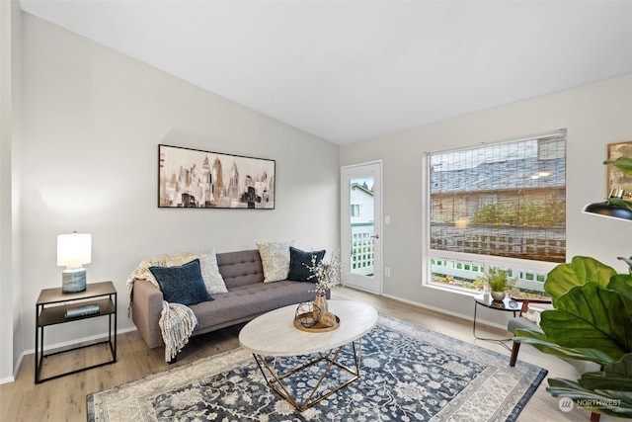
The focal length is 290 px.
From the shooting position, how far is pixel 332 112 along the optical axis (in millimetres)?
3859

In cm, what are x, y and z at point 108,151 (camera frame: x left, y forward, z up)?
(211, 296, 60)

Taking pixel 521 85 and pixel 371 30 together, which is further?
pixel 521 85

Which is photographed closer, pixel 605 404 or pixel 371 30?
pixel 605 404

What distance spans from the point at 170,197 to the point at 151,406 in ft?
6.84

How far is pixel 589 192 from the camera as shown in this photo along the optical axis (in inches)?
104

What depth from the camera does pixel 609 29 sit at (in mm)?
2047

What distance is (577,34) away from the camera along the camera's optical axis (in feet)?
6.94

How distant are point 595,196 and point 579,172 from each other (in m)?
0.25

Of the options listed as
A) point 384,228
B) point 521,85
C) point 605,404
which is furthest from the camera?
point 384,228

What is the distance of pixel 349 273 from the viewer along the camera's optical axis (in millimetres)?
4980

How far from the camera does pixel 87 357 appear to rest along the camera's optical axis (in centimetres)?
259

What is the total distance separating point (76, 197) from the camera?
281cm

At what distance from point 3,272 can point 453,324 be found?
4130 mm

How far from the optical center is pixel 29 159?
8.50 ft

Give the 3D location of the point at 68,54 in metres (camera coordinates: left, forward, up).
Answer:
(2.33, 2.76, 1.47)

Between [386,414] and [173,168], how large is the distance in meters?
3.10

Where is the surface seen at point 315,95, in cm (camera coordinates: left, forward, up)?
(1, 347, 137)

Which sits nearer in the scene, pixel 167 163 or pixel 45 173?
pixel 45 173

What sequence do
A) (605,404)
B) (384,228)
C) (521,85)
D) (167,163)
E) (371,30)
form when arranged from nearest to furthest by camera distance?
(605,404)
(371,30)
(521,85)
(167,163)
(384,228)

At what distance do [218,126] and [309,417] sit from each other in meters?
3.25

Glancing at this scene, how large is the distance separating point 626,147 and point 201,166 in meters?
4.14

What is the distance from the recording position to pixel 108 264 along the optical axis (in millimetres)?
2977
